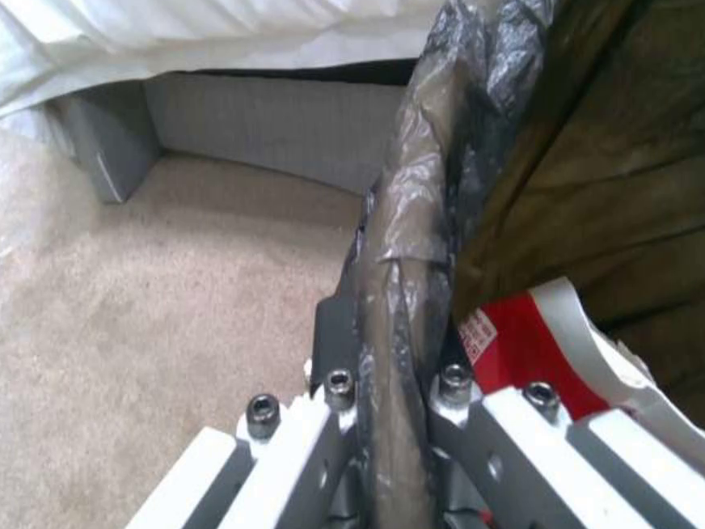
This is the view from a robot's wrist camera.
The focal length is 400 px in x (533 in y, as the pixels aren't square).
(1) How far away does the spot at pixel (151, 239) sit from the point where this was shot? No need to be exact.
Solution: 27 in
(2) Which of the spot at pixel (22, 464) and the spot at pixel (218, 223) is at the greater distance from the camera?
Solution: the spot at pixel (218, 223)
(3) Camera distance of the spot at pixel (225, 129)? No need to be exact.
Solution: 30 in
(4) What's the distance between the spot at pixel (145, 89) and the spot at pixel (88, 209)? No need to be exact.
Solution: 8 in
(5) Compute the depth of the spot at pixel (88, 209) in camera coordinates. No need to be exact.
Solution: 29 in
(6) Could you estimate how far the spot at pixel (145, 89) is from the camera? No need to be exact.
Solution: 30 in
